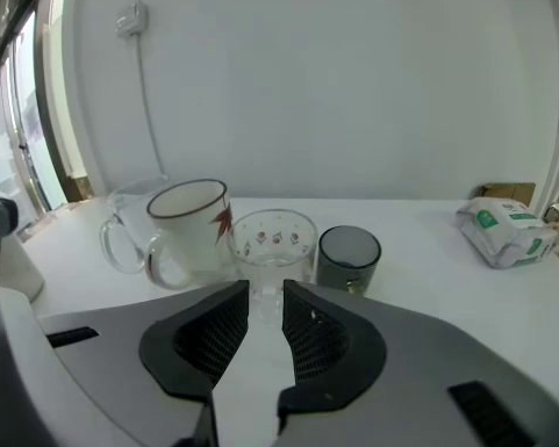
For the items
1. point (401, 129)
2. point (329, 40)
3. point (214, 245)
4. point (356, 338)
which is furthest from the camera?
point (401, 129)

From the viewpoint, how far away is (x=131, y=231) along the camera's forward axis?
5.90 inches

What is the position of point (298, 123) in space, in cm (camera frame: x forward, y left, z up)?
(36.6, -4.7, 22.9)

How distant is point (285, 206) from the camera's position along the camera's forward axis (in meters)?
0.314

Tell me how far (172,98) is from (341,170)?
476 millimetres

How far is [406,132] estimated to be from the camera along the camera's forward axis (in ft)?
1.195

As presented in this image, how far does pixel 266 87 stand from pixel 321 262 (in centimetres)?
38.0

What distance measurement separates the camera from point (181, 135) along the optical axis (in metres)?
0.384

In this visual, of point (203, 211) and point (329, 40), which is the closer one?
point (203, 211)

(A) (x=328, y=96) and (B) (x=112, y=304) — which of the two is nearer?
(B) (x=112, y=304)

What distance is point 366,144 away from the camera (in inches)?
15.28

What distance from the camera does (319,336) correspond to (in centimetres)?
7.9

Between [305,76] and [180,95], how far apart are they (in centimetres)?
30.8

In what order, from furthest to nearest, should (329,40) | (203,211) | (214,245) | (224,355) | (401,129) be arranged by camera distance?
1. (401,129)
2. (329,40)
3. (214,245)
4. (203,211)
5. (224,355)

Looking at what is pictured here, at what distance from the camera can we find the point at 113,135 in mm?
369

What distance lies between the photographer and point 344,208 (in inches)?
11.58

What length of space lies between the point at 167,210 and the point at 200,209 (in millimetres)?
59

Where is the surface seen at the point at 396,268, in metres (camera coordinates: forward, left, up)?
(0.185, -0.134, -0.054)

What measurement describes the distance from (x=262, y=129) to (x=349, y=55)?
0.267m

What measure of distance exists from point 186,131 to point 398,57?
1.841 feet

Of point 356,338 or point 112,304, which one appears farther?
point 112,304

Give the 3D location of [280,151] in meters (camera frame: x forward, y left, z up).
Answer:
(0.406, -0.005, 0.176)

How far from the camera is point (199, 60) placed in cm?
27.7
